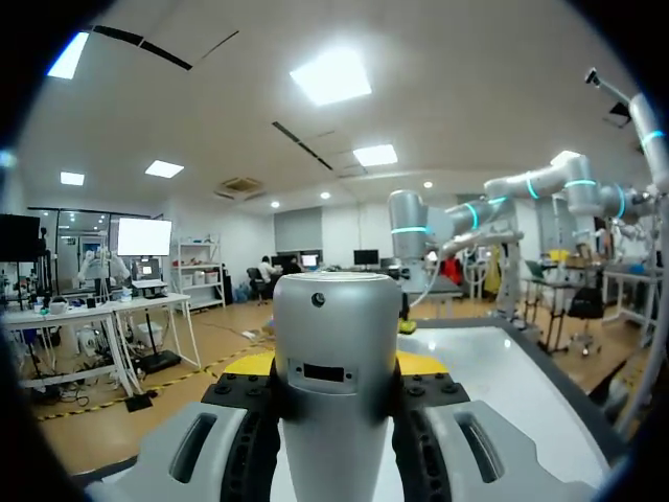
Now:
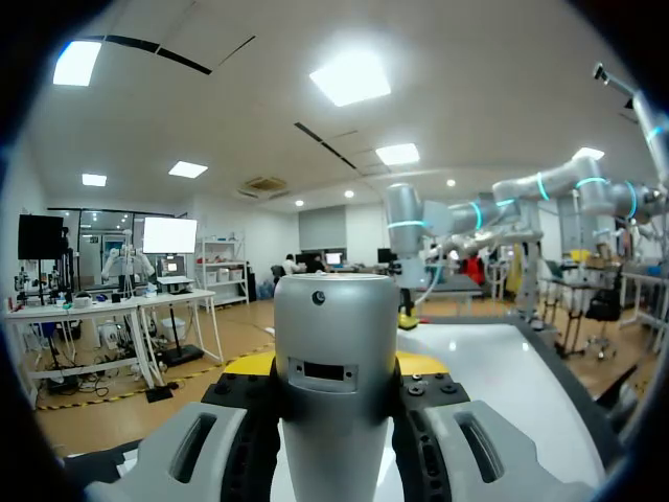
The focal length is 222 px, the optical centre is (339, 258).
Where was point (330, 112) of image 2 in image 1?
[310, 111]
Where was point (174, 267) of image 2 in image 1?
[148, 270]
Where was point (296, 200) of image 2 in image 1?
[272, 201]
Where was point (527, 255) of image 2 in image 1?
[507, 256]
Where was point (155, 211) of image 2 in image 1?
[131, 212]
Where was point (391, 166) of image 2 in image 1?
[368, 168]
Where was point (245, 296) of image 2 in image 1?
[221, 299]
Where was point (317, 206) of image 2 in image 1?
[293, 208]
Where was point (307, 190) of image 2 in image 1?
[284, 192]
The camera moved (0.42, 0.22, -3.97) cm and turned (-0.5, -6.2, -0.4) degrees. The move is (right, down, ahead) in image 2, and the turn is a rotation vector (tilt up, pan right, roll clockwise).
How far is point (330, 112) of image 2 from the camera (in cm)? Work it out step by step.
Match in image 1: (310, 111)
Lens distortion: too large to triangulate
Depth ≈ 211.1 cm
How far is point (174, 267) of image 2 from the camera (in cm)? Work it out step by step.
Match in image 1: (148, 270)
Lens distortion: too large to triangulate
Depth ≈ 182.1 cm
